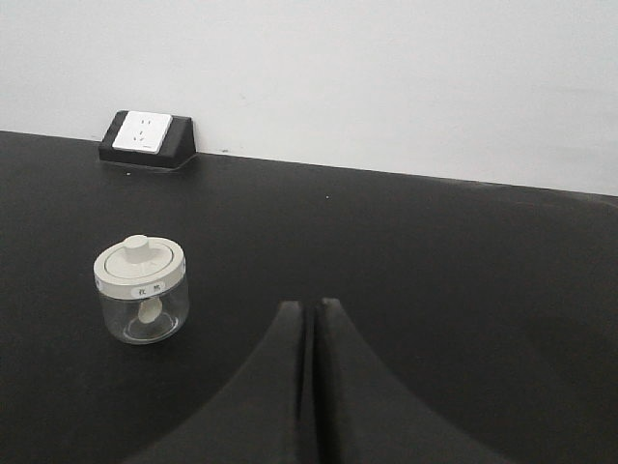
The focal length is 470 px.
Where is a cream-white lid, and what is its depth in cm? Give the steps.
Position in the image: (142, 266)
Opposite edges: (94, 267), (184, 267)
Span in the image = 184 − 94 = 90 px
True span ≈ 8.1 cm
Distance = focal length × true span ÷ span in the image = 470 × 8.1 ÷ 90 = 42.3 cm
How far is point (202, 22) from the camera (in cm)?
81.0
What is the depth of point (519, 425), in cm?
40.0
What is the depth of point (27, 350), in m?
0.462
